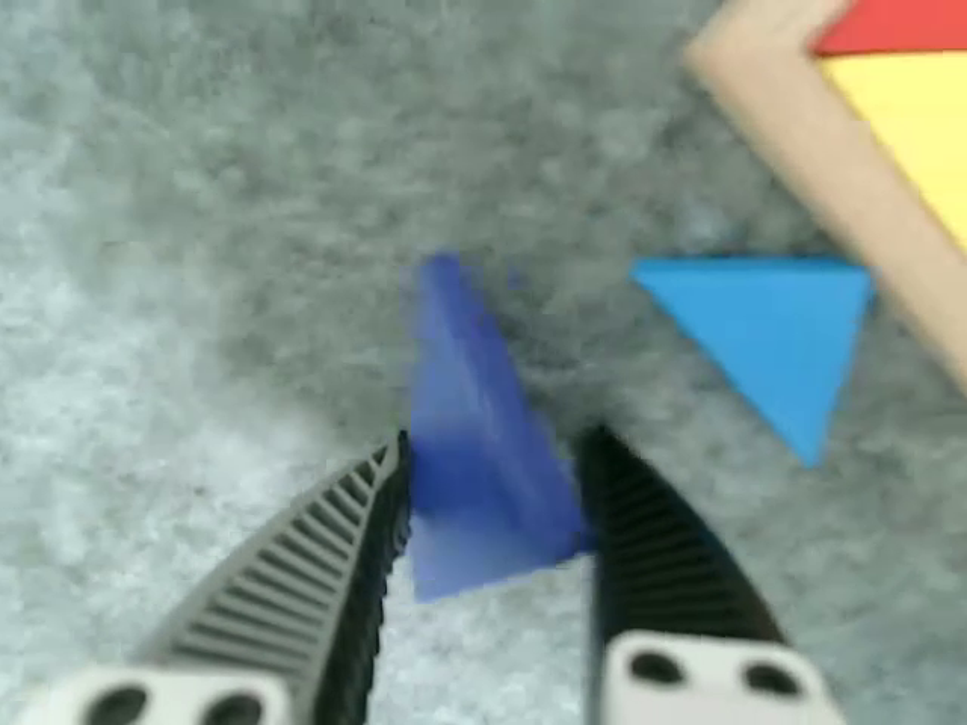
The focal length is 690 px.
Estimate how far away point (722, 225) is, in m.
0.097
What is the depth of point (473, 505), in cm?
9.8
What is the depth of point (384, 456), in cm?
11.0
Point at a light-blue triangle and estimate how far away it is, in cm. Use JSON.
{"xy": [763, 340], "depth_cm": 9.8}
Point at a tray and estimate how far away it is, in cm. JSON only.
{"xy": [786, 136], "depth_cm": 8.6}
